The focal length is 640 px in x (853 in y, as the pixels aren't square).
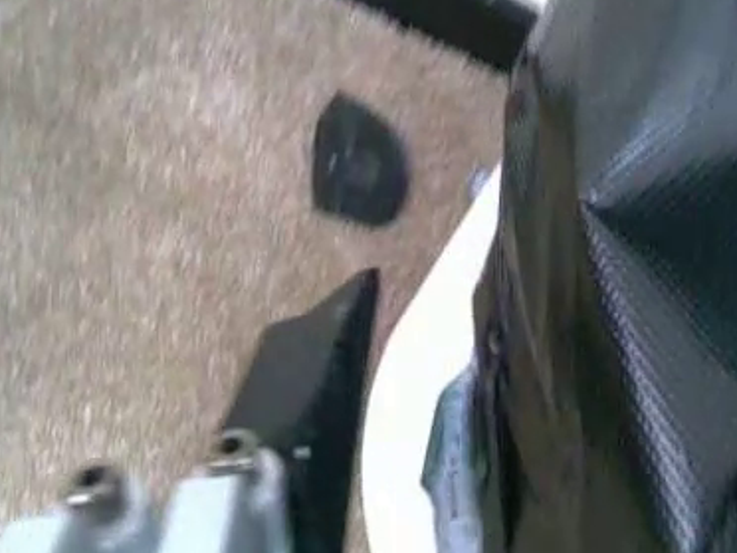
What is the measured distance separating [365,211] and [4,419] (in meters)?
0.200

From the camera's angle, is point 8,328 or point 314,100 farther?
point 314,100

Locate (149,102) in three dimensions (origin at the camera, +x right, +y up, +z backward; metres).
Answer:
(-0.118, 0.071, -0.375)

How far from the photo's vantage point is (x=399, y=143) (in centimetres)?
40.8

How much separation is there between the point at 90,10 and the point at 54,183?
7.7 centimetres

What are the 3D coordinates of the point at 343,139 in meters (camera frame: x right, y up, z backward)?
(-0.013, 0.062, -0.399)

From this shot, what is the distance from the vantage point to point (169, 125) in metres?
0.375

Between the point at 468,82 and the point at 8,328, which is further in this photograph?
the point at 468,82

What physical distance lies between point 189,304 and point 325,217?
0.085m

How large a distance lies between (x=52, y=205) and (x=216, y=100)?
9.5 centimetres

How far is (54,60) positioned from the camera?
36.7 cm

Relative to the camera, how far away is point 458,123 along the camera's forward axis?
42.1cm

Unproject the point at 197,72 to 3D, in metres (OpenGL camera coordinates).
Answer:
(-0.095, 0.086, -0.385)

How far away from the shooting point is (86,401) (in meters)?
0.334

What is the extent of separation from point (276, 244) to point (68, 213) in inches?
4.11

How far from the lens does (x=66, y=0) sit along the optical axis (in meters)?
0.376

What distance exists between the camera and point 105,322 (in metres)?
0.345

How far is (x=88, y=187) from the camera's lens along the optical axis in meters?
0.358

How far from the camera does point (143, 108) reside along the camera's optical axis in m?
0.374

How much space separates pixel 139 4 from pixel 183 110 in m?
0.051
